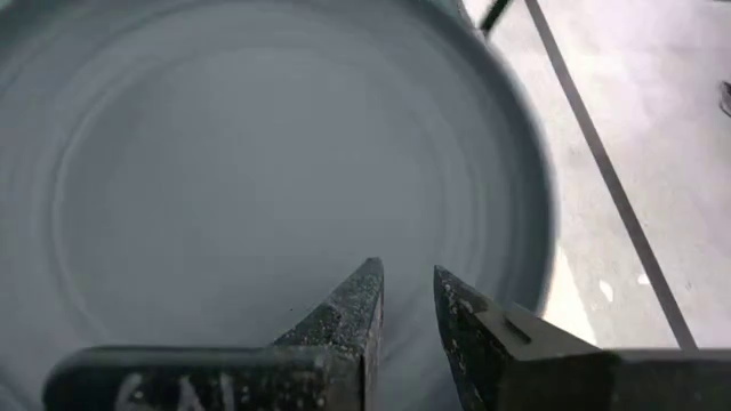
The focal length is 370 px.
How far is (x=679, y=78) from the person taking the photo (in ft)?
5.53

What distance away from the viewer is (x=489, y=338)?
0.07 m

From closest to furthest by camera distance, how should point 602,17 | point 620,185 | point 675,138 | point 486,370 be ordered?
point 486,370, point 620,185, point 675,138, point 602,17

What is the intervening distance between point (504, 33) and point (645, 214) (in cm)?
89.8

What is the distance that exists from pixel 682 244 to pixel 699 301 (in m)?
0.20

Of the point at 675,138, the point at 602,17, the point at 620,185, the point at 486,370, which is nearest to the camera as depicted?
the point at 486,370

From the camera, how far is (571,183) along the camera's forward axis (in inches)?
51.75

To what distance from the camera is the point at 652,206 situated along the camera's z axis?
1358 mm

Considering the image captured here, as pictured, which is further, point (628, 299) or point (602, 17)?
point (602, 17)

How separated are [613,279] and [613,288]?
3.1 cm

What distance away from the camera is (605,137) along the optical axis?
4.715 ft

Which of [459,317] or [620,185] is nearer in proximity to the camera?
[459,317]

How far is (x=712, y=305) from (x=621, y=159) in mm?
577

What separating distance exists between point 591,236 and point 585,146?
1.217ft

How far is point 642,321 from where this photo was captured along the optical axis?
3.813ft

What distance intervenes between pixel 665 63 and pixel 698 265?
990mm

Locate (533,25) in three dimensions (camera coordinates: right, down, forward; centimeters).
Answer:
(73.4, -79.7, 160.6)

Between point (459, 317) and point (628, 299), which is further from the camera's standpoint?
point (628, 299)

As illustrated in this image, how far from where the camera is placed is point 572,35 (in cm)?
163.4

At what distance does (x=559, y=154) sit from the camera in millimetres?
1354

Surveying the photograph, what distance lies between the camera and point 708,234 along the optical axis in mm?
1361

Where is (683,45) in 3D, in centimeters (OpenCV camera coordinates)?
(154.8, -79.3, 178.7)

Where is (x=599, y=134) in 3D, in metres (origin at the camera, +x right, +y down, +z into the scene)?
(0.912, -0.288, 1.437)
